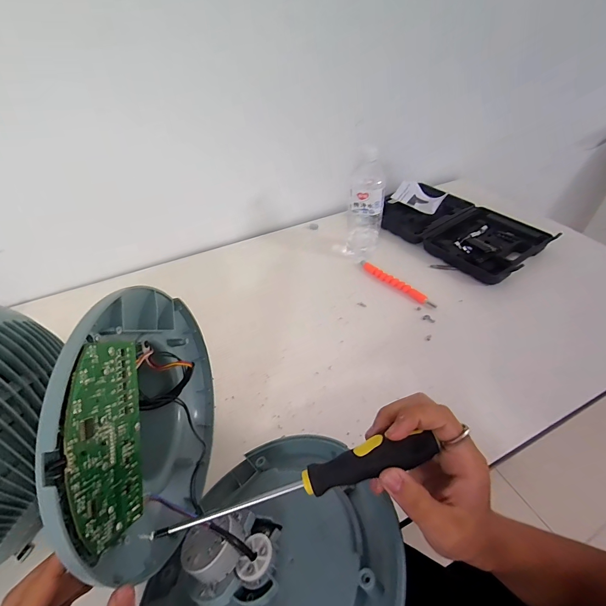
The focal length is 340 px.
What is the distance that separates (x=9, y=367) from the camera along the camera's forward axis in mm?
277

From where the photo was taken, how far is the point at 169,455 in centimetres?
38.8

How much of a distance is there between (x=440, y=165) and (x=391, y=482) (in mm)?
945

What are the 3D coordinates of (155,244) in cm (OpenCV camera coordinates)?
(-37.3, -14.7, 84.8)

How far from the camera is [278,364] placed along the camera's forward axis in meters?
0.510

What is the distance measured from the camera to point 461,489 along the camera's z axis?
0.242m

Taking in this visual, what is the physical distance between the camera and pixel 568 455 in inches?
48.56

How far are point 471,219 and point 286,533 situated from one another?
688mm

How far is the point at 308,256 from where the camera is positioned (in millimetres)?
680

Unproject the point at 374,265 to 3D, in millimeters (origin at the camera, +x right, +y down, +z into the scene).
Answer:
(136, -71, 642)

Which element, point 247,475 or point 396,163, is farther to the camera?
point 396,163

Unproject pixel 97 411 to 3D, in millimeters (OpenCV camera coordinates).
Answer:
(-147, 78, 241)

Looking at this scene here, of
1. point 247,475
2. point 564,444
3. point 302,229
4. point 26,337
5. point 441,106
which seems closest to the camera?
point 26,337

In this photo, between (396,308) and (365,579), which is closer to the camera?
(365,579)

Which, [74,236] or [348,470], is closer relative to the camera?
[348,470]

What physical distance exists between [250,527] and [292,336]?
0.288 m

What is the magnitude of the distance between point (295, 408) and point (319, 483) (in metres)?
0.203

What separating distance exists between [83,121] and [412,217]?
80.2 centimetres

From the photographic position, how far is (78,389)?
22.5 centimetres

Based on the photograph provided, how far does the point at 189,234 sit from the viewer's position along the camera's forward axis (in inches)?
33.70

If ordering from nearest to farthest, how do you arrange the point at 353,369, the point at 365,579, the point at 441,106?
the point at 365,579 → the point at 353,369 → the point at 441,106

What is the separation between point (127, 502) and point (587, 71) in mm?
915

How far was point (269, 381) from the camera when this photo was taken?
1.599ft
